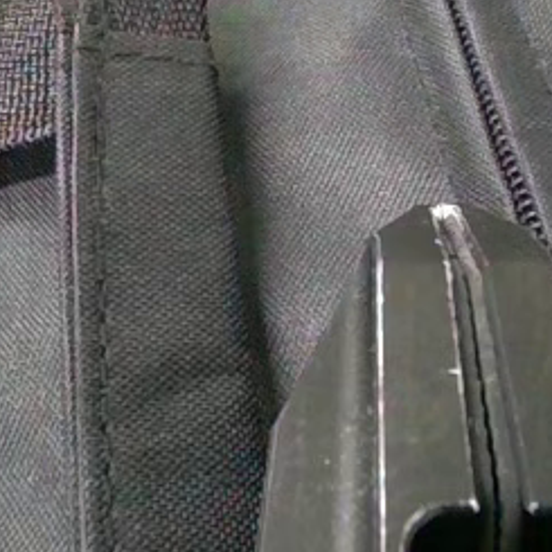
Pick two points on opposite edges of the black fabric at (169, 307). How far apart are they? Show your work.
True size ≈ 2.0 cm
Endpoints: (73, 312), (244, 304)
Apparent size = √((244 − 73)² + (312 − 304)²) = 171 px
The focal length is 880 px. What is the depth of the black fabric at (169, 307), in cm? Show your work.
Distance = focal length × true size ÷ apparent size = 880 × 2.0 ÷ 171 = 10.3 cm
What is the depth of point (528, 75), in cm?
11.6
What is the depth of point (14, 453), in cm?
10.1
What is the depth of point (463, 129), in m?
0.116
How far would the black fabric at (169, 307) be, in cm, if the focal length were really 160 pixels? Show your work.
Distance = focal length × true size ÷ apparent size = 160 × 2.0 ÷ 171 = 1.9 cm
